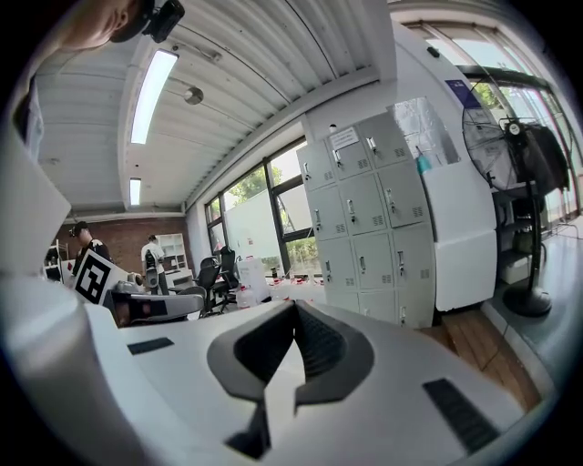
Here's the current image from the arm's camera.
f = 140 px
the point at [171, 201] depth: 3.474 m
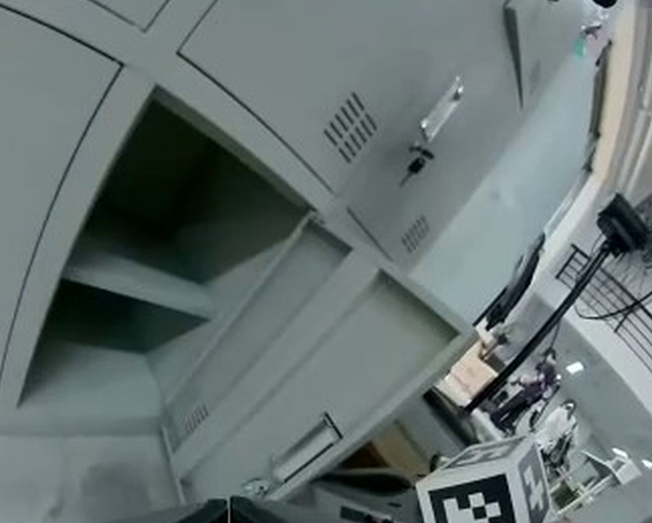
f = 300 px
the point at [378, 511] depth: 0.191 m
